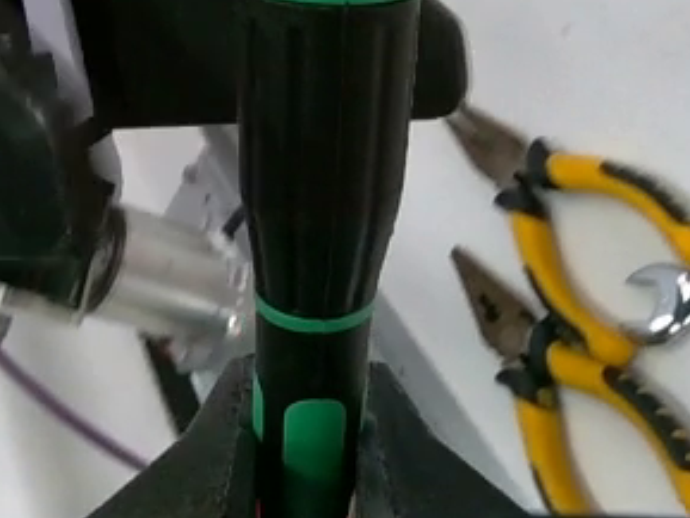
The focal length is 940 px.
how far away is the green-and-black screwdriver near (328,137) from the camera in this shot
Answer in millimetres. Digits only.
87
Which is the closer of the two, pixel (495,263) or pixel (285,366)?
pixel (285,366)
How far is the green-and-black screwdriver near (328,137) to pixel (285,366), in millimetres? Digits only.
30
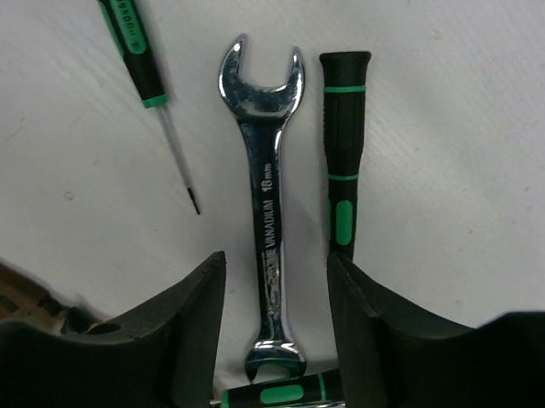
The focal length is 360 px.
how far away is the silver wrench near (264,166) from the camera in this shot
Answer in millimetres. Digits only.
154
Which is the closer of the two, pixel (377,88) or pixel (216,290)?
pixel (216,290)
How far is pixel (216,290) to the silver wrench near (264,166), in millimetres? Digits only.
57
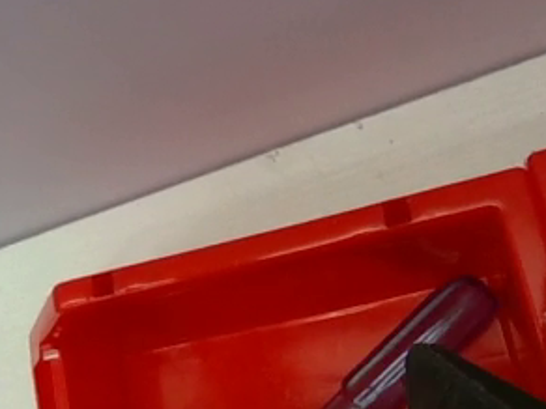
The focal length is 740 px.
how far away is pixel (313,288) from the camera in this shot
Answer in millimetres. Digits only.
237
Which is the closer of the two, pixel (17,28) or pixel (0,187)?
pixel (17,28)
How far is pixel (17,28) to pixel (442,114), in millimetres? Digits only.
159
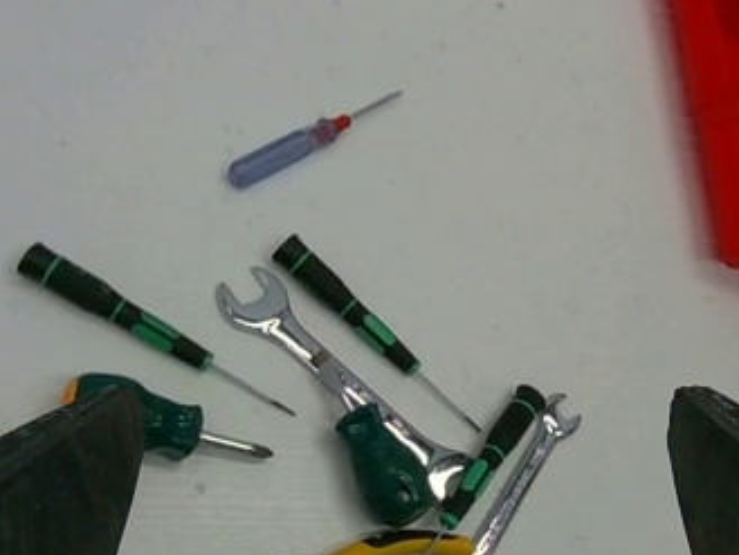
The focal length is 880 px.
how far away is the wrench near (497,511) from the camera in this shot
Answer in millimetres. Digits only.
457
Which is the closer of the two, the thin blue screwdriver near (299,147) or the green screwdriver near (382,455)?
green screwdriver
How far is the wrench near (497,511) to pixel (396,61), in millimetres? Digits only.
289
